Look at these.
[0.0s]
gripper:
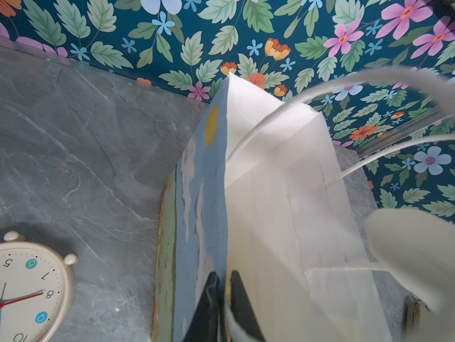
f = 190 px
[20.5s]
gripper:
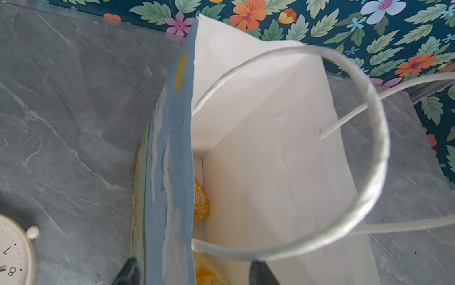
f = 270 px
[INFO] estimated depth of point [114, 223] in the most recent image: 35.5 cm
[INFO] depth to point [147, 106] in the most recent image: 43.4 cm
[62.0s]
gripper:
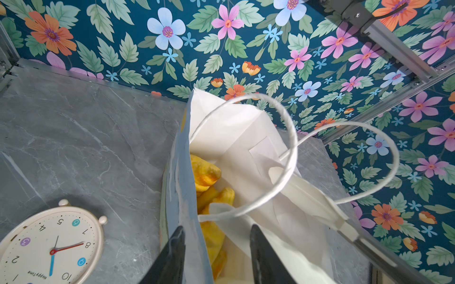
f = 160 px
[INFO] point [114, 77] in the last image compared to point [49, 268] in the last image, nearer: point [49, 268] in the last image
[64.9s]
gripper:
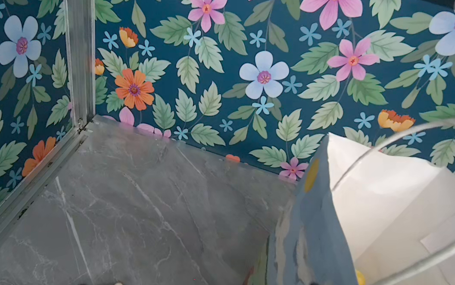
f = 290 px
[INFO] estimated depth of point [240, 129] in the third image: 26.5 cm
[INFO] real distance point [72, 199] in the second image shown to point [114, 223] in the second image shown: 6.1 cm
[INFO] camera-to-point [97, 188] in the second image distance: 35.9 cm
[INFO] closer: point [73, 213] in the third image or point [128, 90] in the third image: point [73, 213] in the third image
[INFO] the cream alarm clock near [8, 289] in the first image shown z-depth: 21.0 cm
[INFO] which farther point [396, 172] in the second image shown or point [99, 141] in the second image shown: point [396, 172] in the second image shown
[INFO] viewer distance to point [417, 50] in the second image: 68.6 cm
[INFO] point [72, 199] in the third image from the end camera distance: 34.1 cm
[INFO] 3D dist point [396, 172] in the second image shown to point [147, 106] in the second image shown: 56.7 cm
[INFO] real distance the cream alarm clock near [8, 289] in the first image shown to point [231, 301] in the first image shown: 29.5 cm
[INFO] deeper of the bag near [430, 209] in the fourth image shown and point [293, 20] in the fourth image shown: point [293, 20] in the fourth image shown
